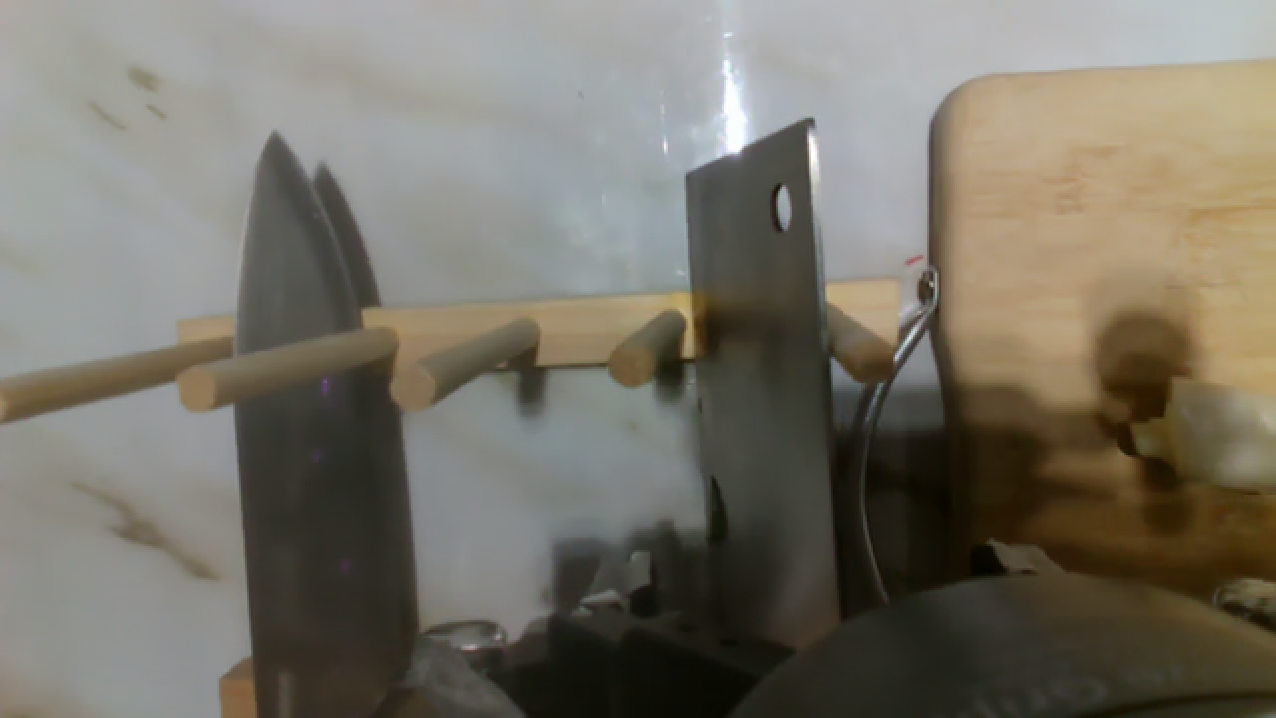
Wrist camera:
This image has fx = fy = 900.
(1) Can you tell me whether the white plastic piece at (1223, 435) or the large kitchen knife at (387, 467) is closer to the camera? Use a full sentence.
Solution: The nearer to the camera, of the white plastic piece at (1223, 435) and the large kitchen knife at (387, 467), is the white plastic piece.
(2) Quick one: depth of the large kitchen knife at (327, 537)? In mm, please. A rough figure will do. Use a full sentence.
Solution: The camera sees the large kitchen knife at (327, 537) at a depth of 254 mm.
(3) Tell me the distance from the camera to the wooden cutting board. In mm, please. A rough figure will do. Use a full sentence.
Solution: From the viewpoint of this photo, the wooden cutting board is 244 mm away.
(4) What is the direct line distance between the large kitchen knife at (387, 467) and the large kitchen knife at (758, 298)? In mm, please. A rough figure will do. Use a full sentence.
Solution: The distance from the large kitchen knife at (387, 467) to the large kitchen knife at (758, 298) is 134 mm.
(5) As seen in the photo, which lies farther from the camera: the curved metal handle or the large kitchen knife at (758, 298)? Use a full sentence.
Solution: Between the curved metal handle and the large kitchen knife at (758, 298), the object deeper in the scene is the curved metal handle.
